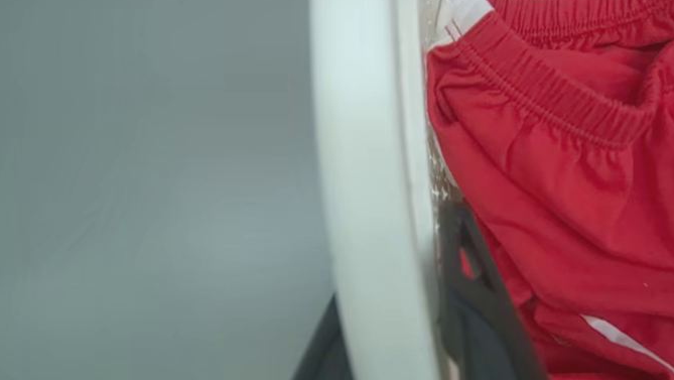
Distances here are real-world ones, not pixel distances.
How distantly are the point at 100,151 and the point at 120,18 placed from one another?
0.209 ft

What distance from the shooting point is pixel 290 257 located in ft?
0.754

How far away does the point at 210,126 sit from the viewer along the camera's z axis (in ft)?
0.785

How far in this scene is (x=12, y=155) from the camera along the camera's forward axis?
245 mm

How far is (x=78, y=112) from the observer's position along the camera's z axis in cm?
24.5

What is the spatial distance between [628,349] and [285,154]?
16.4 centimetres

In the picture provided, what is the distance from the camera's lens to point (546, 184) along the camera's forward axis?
0.153 meters

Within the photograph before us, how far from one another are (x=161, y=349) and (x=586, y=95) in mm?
204

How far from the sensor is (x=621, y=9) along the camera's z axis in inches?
6.45

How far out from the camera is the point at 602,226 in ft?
0.507

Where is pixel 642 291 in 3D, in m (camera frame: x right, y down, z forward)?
(0.111, 0.037, 0.161)

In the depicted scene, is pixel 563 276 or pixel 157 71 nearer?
pixel 563 276

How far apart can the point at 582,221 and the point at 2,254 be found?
247 mm

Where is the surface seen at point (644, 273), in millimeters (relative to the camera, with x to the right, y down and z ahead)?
(111, 30, 160)

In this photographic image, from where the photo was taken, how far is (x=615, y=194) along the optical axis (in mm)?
155

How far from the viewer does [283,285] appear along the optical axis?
229 mm

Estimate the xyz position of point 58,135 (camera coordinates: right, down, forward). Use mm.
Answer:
(-125, -25, 244)

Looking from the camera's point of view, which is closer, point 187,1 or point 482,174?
point 482,174

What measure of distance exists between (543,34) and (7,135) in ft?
0.780

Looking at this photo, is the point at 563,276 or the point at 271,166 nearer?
the point at 563,276

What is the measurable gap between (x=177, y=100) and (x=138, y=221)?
5.8 cm
